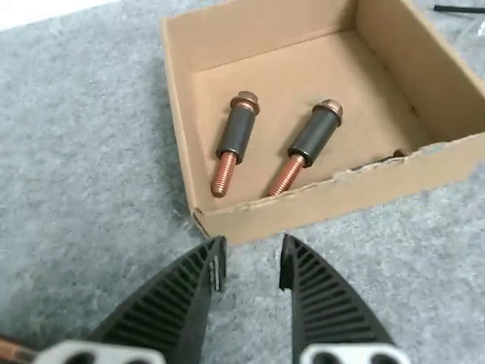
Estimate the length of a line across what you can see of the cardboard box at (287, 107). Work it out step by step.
Physical span ≈ 15.2 cm
Edge pixels: (176, 137), (462, 61)
Span in the image = √((462 − 176)² + (137 − 61)²) = 296 px
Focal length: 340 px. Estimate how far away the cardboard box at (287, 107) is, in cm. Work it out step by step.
Depth = focal length × physical span / span in the image = 340 × 15.2 / 296 = 17.5 cm
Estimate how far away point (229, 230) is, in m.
0.174
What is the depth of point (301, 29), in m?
0.266
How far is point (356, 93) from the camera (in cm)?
24.0
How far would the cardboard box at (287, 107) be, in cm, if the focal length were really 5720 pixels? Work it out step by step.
Depth = focal length × physical span / span in the image = 5720 × 15.2 / 296 = 293.7 cm
